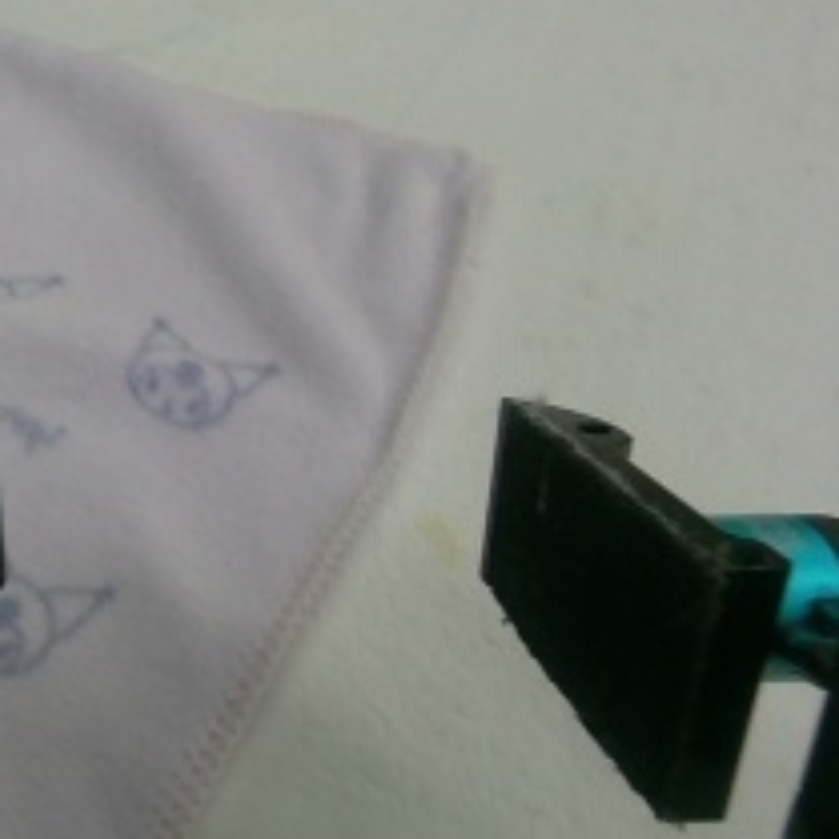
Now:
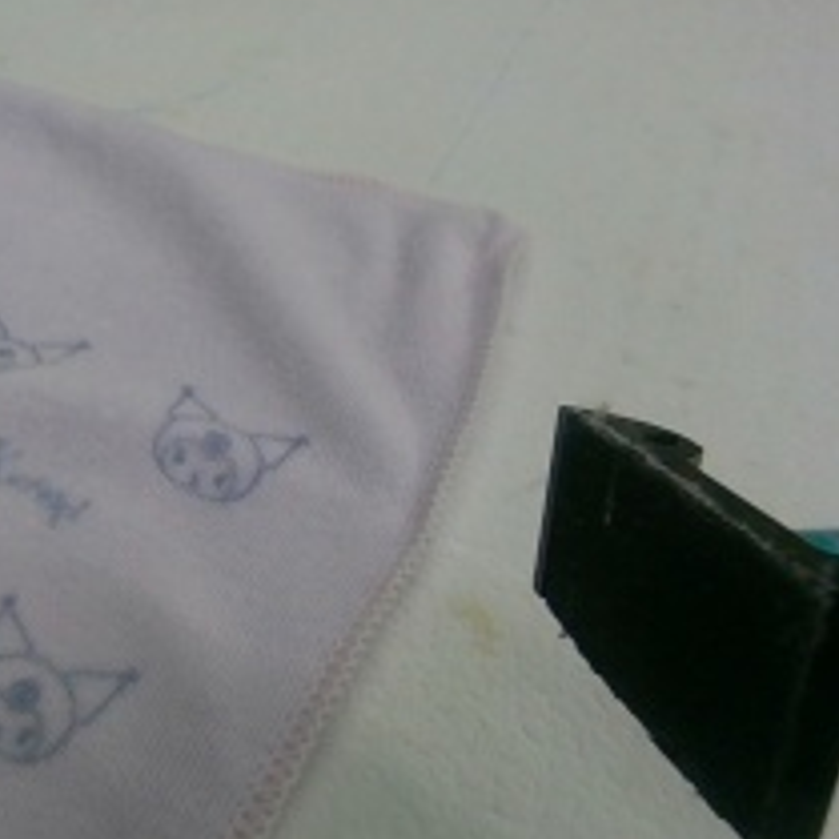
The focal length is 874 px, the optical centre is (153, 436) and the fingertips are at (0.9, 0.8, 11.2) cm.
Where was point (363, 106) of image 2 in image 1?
[333, 47]
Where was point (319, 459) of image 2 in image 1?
[289, 386]
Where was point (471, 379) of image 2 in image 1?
[437, 309]
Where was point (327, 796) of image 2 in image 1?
[297, 700]
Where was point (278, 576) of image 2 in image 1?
[250, 496]
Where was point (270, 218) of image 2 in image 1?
[242, 156]
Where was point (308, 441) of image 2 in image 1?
[278, 369]
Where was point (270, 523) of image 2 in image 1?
[242, 447]
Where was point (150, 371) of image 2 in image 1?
[123, 304]
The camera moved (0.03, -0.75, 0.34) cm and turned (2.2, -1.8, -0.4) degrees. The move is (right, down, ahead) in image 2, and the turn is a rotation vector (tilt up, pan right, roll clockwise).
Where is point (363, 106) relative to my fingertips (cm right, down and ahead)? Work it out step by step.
Same point in image 1: (333, 47)
Lens distortion: small
Corrected for the turn = (333, 47) rotated by (-2.2, 1.8, 0.4) degrees = (361, 85)
Disparity in y = 85 - 106 = -21 px
Pixels from centre = 85 - 436 = -351 px
Depth = (focal length * move down - pixels from centre * move ahead) / disparity = (874 * (-0.75) - (-351) * 0.34) / (-21) = (-655.5 - (-119.34)) / (-21) = -536.16 / (-21) = 25.5 cm
Right of the camera = (x - centre x) * depth / focal length = (363 - 153) * 25.5 / 874 = 6.1 cm
Down from the camera = (y - centre y) * depth / focal length = (106 - 436) * 25.5 / 874 = -9.6 cm
From the fingertips = (right, down, depth) - fingertips = (6.1, -9.6, 25.5) - (0.9, 0.8, 11.2) = (5.2, -10.4, 14.3) cm
Would closing now pinch that exact spot? no
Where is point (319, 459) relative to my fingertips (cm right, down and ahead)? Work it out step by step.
Same point in image 1: (289, 386)
Lens distortion: small
Corrected for the turn = (289, 386) rotated by (-2.2, 1.8, 0.4) degrees = (317, 420)
Disparity in y = 420 - 459 = -39 px
Pixels from centre = 420 - 436 = -16 px
Depth = (focal length * move down - pixels from centre * move ahead) / disparity = (874 * (-0.75) - (-16) * 0.34) / (-39) = (-655.5 - (-5.44)) / (-39) = -650.06 / (-39) = 16.7 cm
Right of the camera = (x - centre x) * depth / focal length = (319 - 153) * 16.7 / 874 = 3.2 cm
Down from the camera = (y - centre y) * depth / focal length = (459 - 436) * 16.7 / 874 = 0.4 cm
From the fingertips = (right, down, depth) - fingertips = (3.2, 0.4, 16.7) - (0.9, 0.8, 11.2) = (2.3, -0.4, 5.5) cm
Would closing now pinch that exact spot? no
